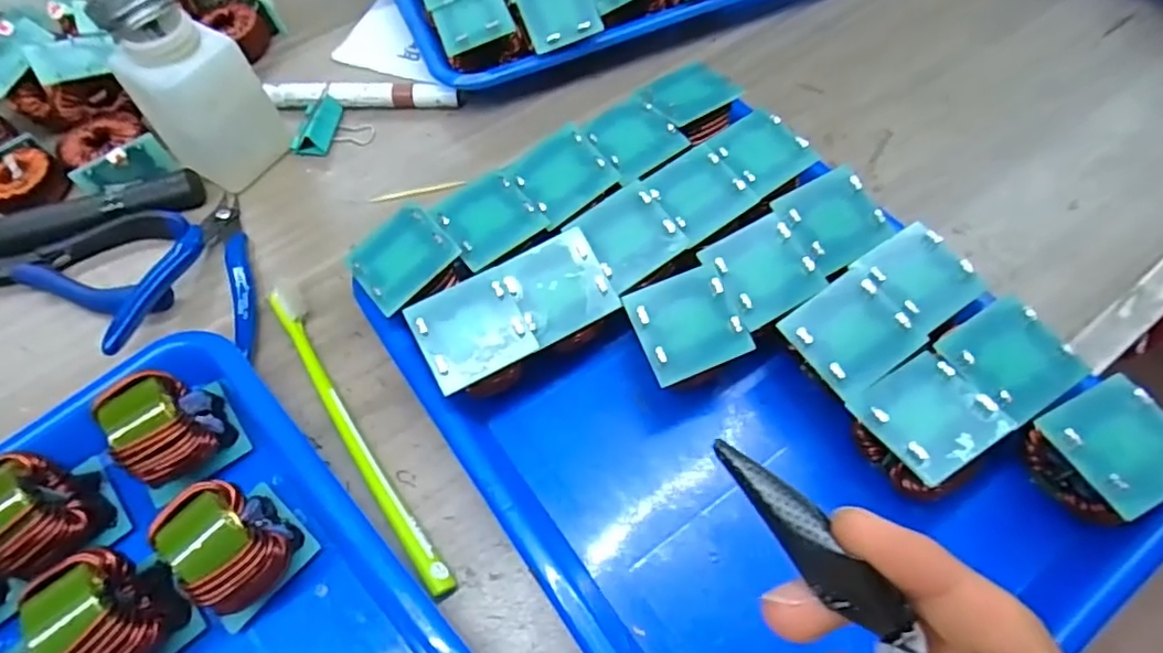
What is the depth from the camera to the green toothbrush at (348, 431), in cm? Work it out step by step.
Edge pixels: (277, 287), (447, 597)
True size parallel to the image plane ≈ 17.3 cm
Apparent size = √((447 - 277)² + (597 - 287)²) = 354 px
Focal length ≈ 640 px
Depth = focal length · true size / apparent size = 640 · 17.3 / 354 = 31.3 cm
